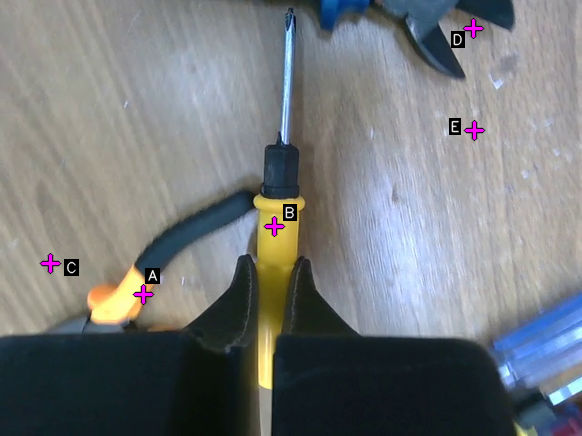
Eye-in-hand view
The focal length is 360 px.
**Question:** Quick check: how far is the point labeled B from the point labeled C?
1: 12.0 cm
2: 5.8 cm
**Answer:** 1

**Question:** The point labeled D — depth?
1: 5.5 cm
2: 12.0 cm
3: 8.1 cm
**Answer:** 2

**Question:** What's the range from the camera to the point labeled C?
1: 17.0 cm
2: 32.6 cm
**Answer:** 1

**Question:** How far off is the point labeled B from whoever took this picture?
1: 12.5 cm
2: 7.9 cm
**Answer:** 1

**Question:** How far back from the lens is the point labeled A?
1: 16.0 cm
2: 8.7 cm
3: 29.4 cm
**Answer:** 1

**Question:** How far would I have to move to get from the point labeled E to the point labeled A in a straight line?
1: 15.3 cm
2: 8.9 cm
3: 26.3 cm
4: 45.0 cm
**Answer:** 1

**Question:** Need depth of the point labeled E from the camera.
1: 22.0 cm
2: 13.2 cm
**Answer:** 2

